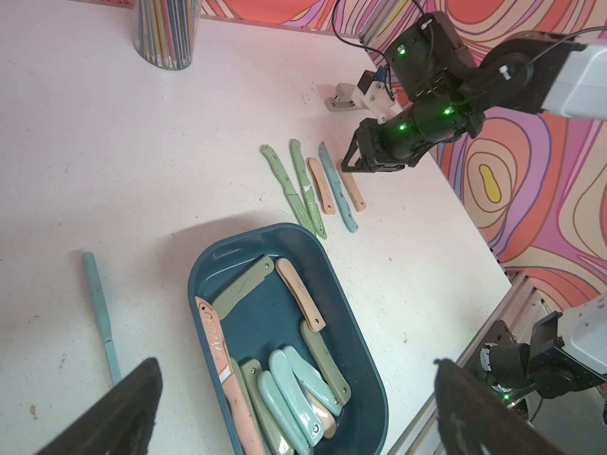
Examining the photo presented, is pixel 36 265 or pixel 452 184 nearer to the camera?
pixel 36 265

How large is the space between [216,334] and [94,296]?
0.120 meters

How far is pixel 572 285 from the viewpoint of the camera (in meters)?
0.614

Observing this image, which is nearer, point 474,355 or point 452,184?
point 474,355

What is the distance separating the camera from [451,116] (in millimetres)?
330

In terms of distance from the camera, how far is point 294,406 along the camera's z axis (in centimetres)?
29.4

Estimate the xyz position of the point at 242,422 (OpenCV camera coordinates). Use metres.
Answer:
(-0.058, 0.172, 0.262)

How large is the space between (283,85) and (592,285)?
2.414 feet

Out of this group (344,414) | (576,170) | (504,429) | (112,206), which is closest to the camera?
(504,429)

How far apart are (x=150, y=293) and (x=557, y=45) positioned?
1.492 feet

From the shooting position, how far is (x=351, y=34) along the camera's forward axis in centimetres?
75.7

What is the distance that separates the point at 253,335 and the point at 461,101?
348 mm

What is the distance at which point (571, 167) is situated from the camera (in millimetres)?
555

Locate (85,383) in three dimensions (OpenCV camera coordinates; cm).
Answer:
(-19.1, 12.7, 23.7)

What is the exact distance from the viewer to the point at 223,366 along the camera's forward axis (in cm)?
27.8

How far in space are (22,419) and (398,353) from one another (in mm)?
409

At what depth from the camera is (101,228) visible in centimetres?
28.5

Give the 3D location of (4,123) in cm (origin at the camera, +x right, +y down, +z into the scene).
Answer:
(-31.6, -10.3, 27.6)

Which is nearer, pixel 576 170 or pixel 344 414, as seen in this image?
pixel 344 414

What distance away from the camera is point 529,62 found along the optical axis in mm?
267

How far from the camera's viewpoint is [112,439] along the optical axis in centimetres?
7.1

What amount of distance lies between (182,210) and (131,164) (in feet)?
0.263

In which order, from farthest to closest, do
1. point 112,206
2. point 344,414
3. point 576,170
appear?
point 576,170 → point 344,414 → point 112,206
